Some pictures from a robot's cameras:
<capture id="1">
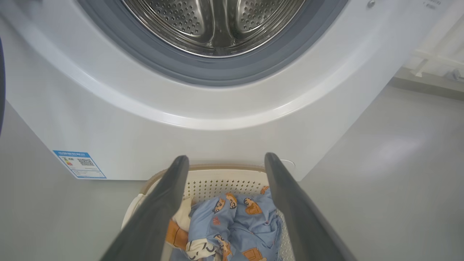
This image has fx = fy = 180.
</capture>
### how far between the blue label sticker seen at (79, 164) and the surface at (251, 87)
15.2 in.

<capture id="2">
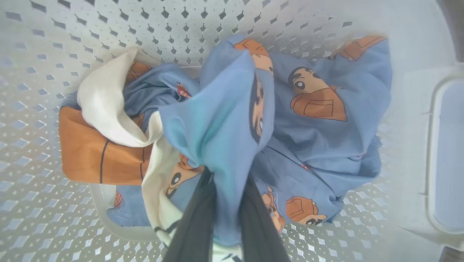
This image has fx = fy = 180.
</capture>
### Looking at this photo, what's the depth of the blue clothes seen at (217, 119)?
2.6 in.

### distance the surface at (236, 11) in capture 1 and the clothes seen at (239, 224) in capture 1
21.2 in.

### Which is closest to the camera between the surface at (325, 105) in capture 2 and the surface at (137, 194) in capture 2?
The surface at (325, 105) in capture 2.

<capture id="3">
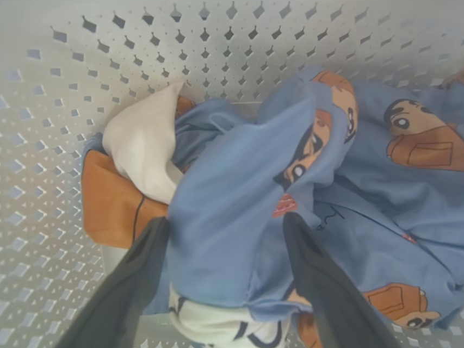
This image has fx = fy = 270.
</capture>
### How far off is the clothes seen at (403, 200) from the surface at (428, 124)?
1.6 in.

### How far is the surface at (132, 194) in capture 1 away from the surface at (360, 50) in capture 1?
21.0 in.

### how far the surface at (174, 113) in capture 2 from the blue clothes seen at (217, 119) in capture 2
0.7 in.

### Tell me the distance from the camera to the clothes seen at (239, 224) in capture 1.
14.8 in.

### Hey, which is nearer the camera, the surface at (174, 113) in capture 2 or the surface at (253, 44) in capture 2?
The surface at (174, 113) in capture 2.

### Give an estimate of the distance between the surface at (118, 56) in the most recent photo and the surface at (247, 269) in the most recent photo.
4.7 in.

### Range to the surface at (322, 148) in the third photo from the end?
15.9 in.

